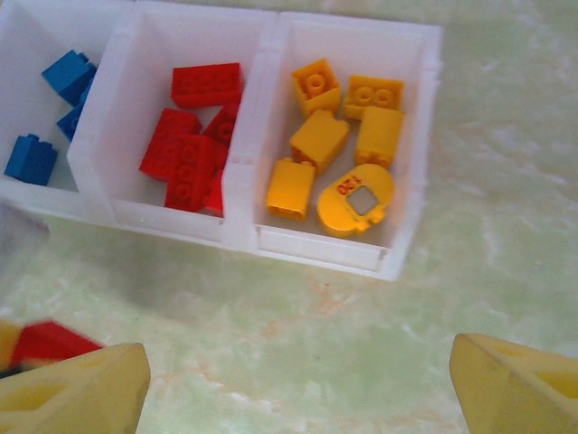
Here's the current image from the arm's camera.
Q1. The blue lego at (32, 158) left of the jaws? Return JSON.
A1. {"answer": true}

Q2. Does the yellow lego at (352, 205) have to be pushed rightward to align with the gripper, assuming the gripper remains in place? Return JSON.
A2. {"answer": false}

Q3. For moving the blue brick at (67, 124) to the yellow lego at (352, 205), state the direction in the image: up or down. Return JSON.
A3. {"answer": "down"}

Q4. Which horizontal direction does the blue brick at (67, 124) take toward the yellow lego at (352, 205) in this image, right or left? Return JSON.
A4. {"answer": "right"}

Q5. Moving forward 36 centimetres, would the gripper's fingertips go farther than the yellow lego at (352, 205)? Return JSON.
A5. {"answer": true}

